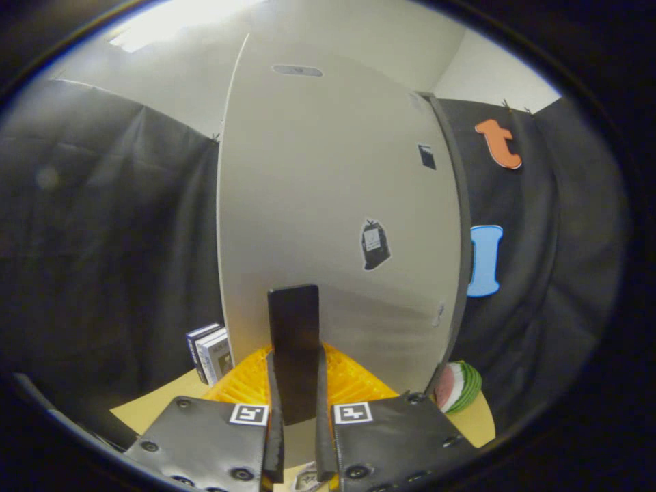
estimated depth of the flat black door handle - 12.9 centimeters
nearest to cam (the spot at pixel (206, 344)|the spot at pixel (479, 314)) - the spot at pixel (206, 344)
watermelon-slice toy (x, y) - (458, 387)
